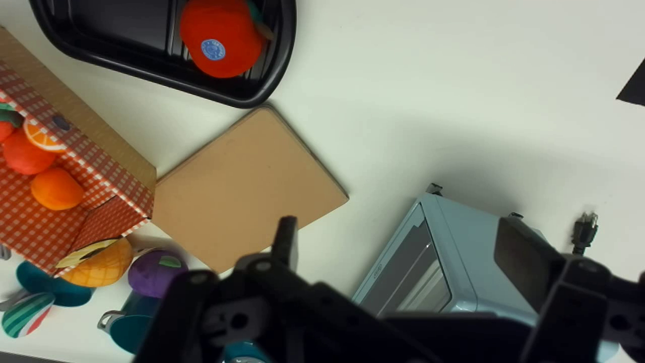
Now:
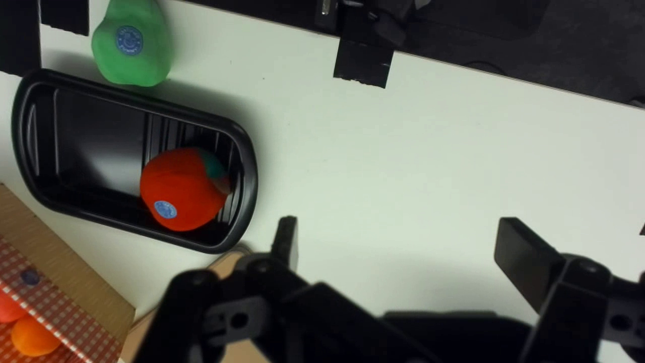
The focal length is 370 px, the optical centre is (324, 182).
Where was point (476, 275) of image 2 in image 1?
[478, 134]
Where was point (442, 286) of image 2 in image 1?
[447, 144]
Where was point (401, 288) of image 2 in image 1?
[412, 146]
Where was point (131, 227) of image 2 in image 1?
[160, 78]
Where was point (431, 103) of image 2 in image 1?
out of view
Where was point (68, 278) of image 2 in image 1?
[93, 130]
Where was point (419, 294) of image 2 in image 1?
[426, 152]
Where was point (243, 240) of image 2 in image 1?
[271, 98]
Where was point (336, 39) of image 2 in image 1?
out of view
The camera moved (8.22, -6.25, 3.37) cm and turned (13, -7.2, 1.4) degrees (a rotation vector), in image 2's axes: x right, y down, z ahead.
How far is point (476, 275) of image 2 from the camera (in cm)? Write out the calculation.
Same point in image 1: (478, 134)
Lens distortion: small
With the camera's turn undone = (478, 134) rotated by (-13, 7.2, -1.4) degrees = (535, 214)
Shift in y = 214 - 275 = -61 px
Pixels from centre = 214 - 182 = 32 px
Depth = (focal length * move down - pixels from centre * move ahead) / shift = (370 * (-6.25) - 32 * 3.37) / (-61) = (-2312.5 - 107.84) / (-61) = -2420.34 / (-61) = 39.7 cm
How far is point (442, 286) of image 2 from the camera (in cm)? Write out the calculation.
Same point in image 1: (447, 144)
Lens distortion: small
With the camera's turn undone = (447, 144) rotated by (-13, 7.2, -1.4) degrees = (502, 225)
Shift in y = 225 - 286 = -61 px
Pixels from centre = 225 - 182 = 43 px
Depth = (focal length * move down - pixels from centre * move ahead) / shift = (370 * (-6.25) - 43 * 3.37) / (-61) = (-2312.5 - 144.91) / (-61) = -2457.41 / (-61) = 40.3 cm
